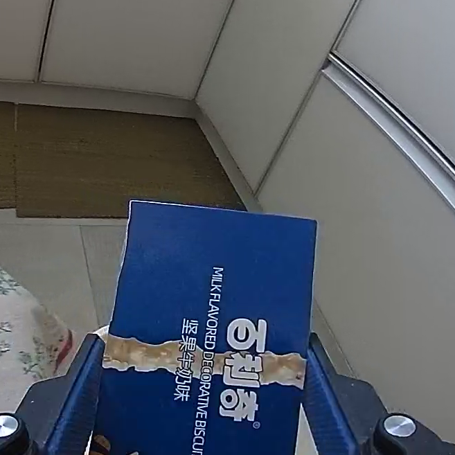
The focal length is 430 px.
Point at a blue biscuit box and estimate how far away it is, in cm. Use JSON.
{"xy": [205, 354], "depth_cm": 10.7}
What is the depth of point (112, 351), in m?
0.110
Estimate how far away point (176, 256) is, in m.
0.117
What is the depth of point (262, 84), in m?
0.799
